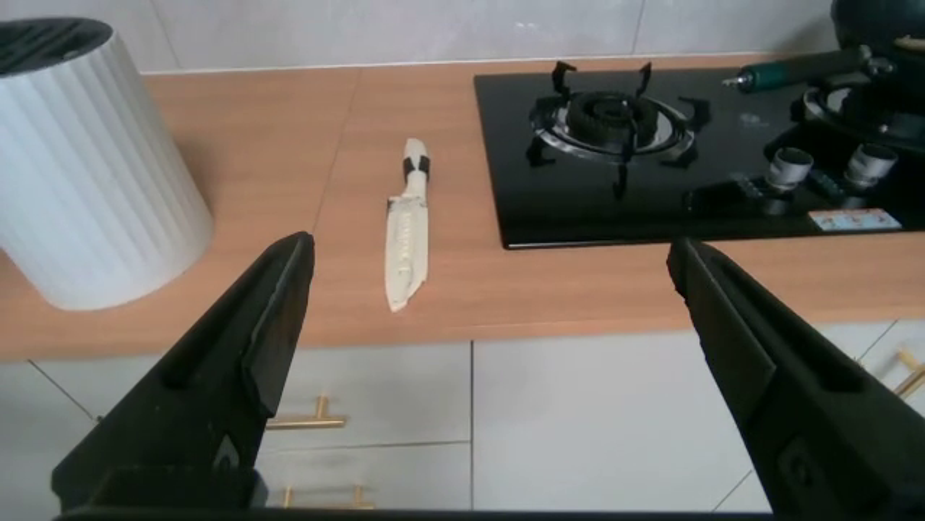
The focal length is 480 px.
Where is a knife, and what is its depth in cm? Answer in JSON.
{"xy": [406, 225], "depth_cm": 47.3}
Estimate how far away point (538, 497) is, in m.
0.830
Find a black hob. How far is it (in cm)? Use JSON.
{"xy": [633, 152], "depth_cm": 59.4}
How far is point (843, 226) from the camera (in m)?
0.498
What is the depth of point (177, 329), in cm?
39.6
